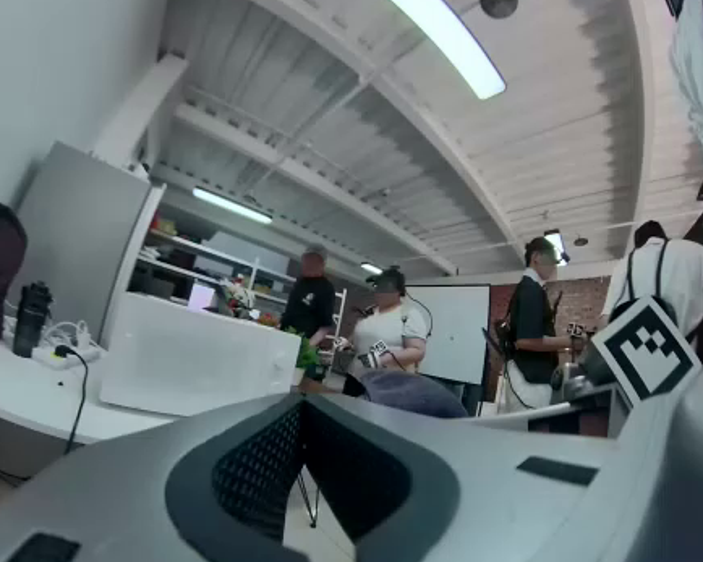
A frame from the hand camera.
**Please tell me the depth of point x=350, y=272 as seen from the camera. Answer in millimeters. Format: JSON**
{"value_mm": 5084}

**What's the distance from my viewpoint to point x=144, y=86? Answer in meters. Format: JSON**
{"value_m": 1.089}

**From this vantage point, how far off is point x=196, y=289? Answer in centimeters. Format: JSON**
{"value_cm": 280.0}

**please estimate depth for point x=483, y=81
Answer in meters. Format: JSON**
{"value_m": 1.132}

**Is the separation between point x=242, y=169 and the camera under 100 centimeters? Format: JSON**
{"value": false}

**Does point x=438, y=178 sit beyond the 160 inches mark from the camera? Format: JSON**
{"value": false}

